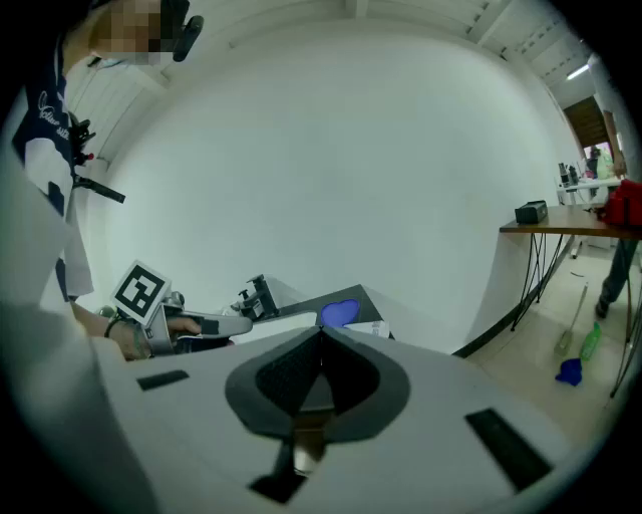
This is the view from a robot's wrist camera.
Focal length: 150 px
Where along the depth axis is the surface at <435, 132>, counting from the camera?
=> About 54.5 centimeters.
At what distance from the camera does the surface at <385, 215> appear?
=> About 60.7 centimeters.
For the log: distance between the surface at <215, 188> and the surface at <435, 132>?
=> About 116.5 centimeters.
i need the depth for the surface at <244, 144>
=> About 59.2 centimeters.
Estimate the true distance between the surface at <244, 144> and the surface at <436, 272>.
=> About 111.4 centimeters.
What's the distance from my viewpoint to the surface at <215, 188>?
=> About 62.2 centimeters.
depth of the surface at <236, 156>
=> About 60.0 centimeters.
